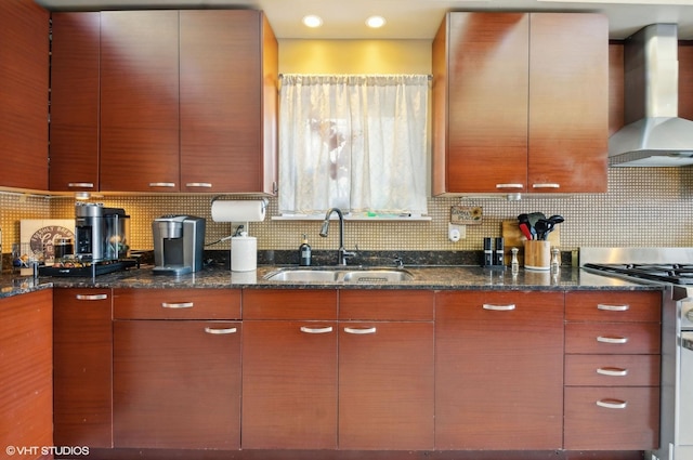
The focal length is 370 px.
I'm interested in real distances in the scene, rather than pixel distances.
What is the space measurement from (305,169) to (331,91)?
51 cm

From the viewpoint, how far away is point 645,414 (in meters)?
1.68

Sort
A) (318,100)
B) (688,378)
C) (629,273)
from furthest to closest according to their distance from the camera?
(318,100), (629,273), (688,378)

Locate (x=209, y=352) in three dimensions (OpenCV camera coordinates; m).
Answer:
(-0.63, 0.56, 1.71)

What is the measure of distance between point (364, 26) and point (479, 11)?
0.63m

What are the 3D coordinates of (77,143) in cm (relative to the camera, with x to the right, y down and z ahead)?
(-143, -46, 198)

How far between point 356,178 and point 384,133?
33 cm

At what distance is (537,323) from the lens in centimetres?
169

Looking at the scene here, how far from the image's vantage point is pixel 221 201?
2150 millimetres

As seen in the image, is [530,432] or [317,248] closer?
[530,432]

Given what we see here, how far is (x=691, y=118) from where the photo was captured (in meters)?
2.16

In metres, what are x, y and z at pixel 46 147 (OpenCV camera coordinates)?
(-1.58, -0.43, 1.96)

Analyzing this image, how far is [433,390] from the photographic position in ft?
5.58

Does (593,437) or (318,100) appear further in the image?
(318,100)

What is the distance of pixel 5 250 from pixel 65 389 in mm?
914

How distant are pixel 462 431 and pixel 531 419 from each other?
12.4 inches

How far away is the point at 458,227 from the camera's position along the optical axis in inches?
92.5

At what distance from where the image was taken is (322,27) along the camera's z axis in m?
2.19

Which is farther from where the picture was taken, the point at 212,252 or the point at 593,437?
the point at 212,252

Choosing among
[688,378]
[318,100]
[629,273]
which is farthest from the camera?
[318,100]

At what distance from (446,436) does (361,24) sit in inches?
87.0

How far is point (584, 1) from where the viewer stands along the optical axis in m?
1.91

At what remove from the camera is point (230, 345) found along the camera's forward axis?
67.0 inches
